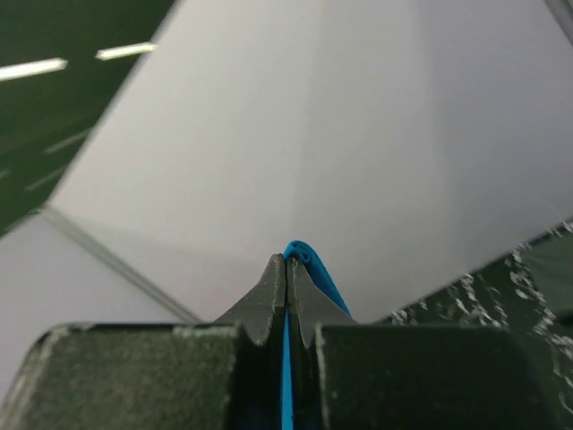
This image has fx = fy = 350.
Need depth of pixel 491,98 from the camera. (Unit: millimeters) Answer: 686 mm
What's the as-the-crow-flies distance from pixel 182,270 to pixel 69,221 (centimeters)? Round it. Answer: 36 cm
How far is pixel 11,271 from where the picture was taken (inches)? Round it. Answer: 35 in
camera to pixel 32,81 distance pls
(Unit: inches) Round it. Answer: 61 in
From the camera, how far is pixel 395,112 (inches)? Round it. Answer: 29 in
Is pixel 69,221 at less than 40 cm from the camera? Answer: no
